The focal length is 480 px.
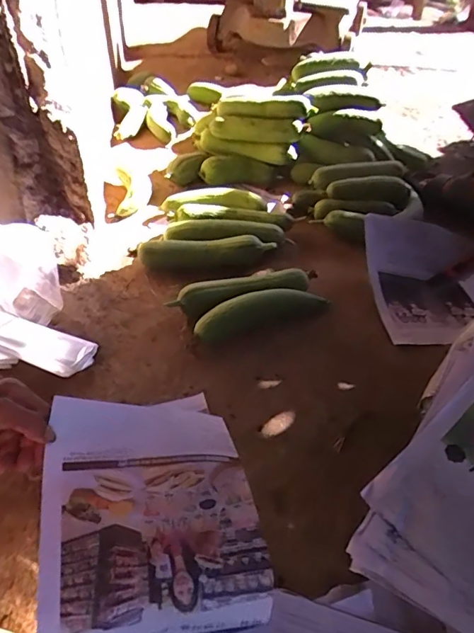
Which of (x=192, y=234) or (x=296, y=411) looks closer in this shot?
(x=296, y=411)

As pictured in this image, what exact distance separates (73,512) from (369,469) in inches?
13.23

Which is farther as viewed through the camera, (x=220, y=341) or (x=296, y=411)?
(x=220, y=341)

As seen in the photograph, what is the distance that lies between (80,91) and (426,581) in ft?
4.005

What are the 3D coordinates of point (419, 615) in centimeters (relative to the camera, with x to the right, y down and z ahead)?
(17.7, 28.9, 46.4)

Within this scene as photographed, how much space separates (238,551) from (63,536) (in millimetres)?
156

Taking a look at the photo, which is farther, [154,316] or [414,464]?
[154,316]

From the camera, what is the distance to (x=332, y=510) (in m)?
0.541

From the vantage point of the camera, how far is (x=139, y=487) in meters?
0.461

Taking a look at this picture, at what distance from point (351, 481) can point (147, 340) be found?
1.158 feet

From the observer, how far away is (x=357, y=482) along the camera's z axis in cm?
56.4

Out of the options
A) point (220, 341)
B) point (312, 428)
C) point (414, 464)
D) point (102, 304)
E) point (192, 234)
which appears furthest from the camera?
point (192, 234)

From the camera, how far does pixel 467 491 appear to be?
508 millimetres

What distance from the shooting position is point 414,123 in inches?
57.04

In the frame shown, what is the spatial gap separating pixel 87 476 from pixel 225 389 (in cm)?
24.4

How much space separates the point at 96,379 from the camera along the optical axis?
26.52 inches

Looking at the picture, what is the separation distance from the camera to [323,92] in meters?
1.058

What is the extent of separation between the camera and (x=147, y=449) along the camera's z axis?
500 mm

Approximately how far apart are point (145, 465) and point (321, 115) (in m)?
0.875

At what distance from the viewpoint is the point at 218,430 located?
553 millimetres

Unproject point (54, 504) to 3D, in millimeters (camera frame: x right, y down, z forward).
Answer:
(-165, 170, 433)

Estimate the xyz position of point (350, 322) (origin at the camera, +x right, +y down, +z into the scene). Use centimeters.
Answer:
(17.9, 0.9, 75.6)

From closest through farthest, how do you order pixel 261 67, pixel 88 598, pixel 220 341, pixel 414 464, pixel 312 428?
pixel 88 598, pixel 414 464, pixel 312 428, pixel 220 341, pixel 261 67
